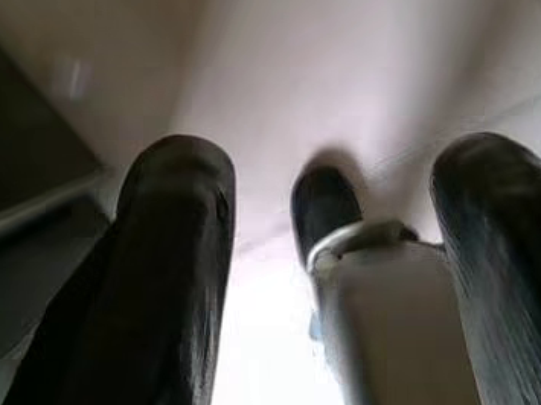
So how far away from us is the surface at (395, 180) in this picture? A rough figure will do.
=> 0.66 m.
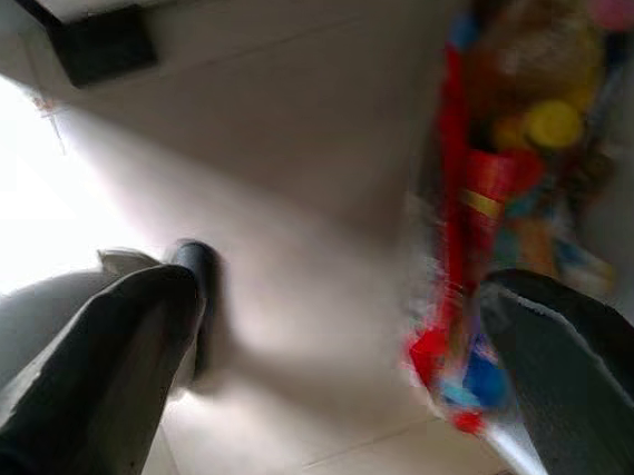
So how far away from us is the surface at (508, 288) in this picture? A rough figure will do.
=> 0.09 m.
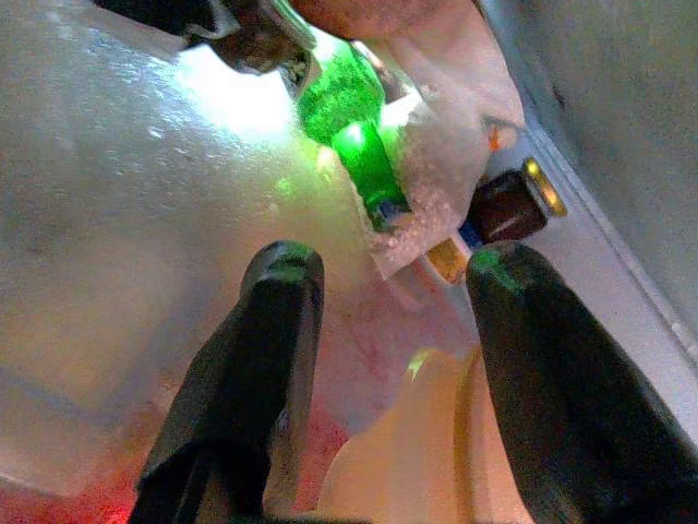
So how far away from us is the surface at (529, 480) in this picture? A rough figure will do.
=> 0.07 m.
